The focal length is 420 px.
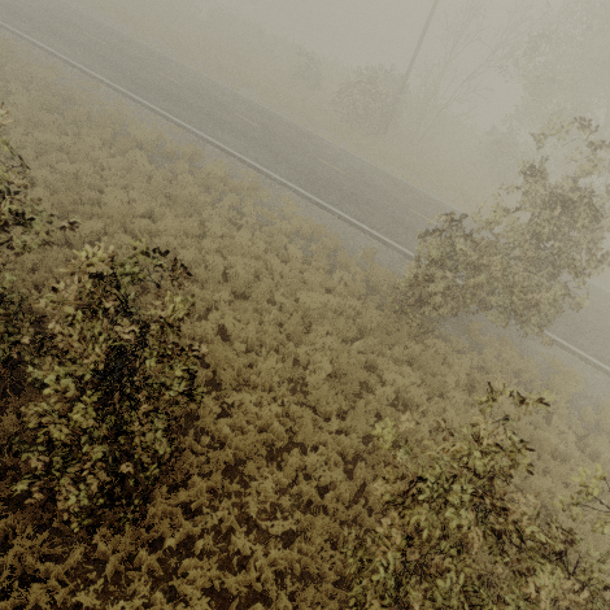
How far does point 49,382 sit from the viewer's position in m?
4.11

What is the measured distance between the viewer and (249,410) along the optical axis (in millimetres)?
8034

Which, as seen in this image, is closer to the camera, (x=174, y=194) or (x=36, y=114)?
(x=174, y=194)

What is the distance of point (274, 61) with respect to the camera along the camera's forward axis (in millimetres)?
34675

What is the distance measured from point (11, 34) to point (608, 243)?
3350cm

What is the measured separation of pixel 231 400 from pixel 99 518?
106 inches

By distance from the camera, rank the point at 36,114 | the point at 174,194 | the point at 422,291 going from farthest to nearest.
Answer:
the point at 36,114 > the point at 174,194 > the point at 422,291

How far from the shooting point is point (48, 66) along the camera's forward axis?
1906 cm

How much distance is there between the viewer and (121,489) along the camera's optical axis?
569 centimetres

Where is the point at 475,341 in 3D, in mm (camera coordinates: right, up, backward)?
(5272, -1140, -12226)

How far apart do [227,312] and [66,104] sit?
12.5m

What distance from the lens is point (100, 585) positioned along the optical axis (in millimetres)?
5697

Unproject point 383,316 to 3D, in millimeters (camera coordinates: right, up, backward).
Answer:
(2362, -337, -12059)

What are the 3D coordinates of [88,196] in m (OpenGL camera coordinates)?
(-5.97, 3.01, -12.52)

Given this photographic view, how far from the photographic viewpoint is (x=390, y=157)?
78.4ft

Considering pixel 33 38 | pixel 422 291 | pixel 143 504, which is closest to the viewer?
pixel 143 504

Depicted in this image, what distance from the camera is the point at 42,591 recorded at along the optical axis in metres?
5.25

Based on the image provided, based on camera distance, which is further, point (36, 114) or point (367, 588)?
point (36, 114)

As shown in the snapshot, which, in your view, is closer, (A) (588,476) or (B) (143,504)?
(B) (143,504)

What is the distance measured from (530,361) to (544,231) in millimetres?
4447
